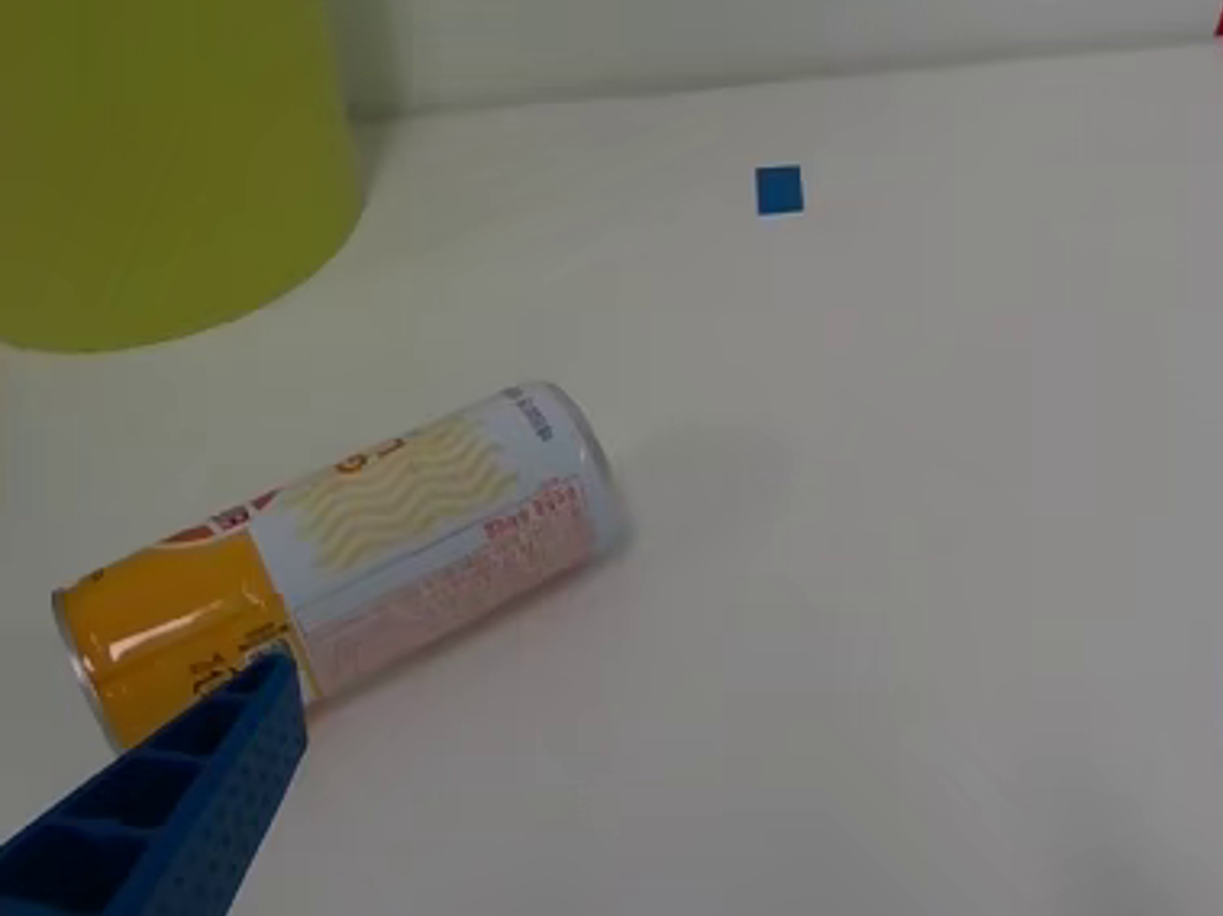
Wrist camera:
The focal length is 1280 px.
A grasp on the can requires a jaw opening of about 51 mm.
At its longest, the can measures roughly 132 mm.
